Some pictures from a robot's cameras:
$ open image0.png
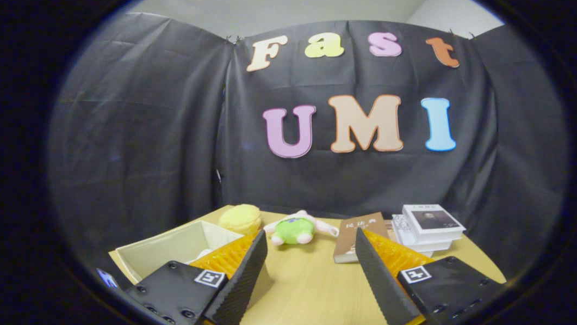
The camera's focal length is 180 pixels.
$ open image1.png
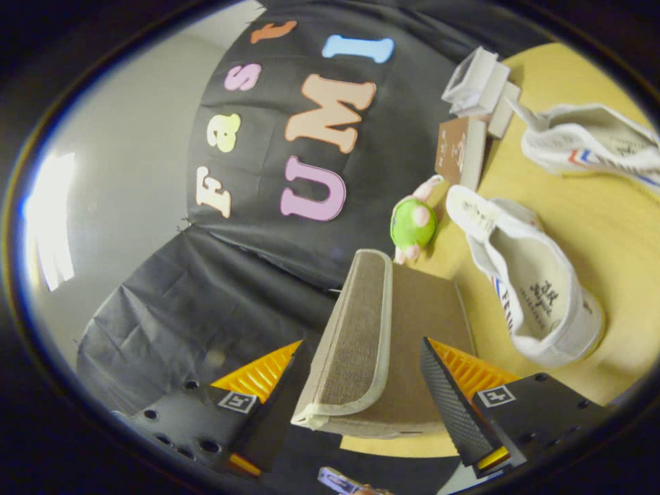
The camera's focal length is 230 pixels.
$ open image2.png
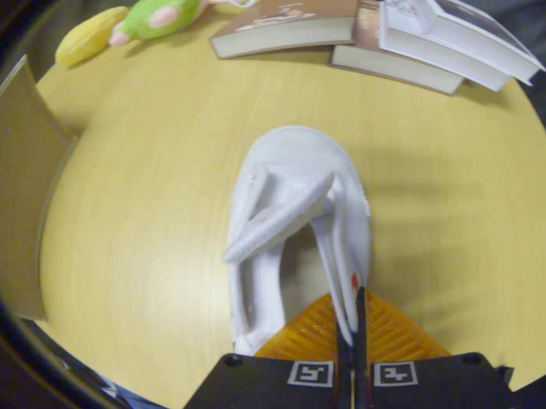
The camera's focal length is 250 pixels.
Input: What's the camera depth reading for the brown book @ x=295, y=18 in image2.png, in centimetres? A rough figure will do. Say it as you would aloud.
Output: twenty-one centimetres
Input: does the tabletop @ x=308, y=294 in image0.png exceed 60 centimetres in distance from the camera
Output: no
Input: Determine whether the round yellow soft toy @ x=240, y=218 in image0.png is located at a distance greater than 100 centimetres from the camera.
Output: no
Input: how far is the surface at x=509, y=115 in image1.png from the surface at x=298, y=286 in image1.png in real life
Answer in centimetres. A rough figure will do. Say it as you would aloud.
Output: one hundred fifteen centimetres
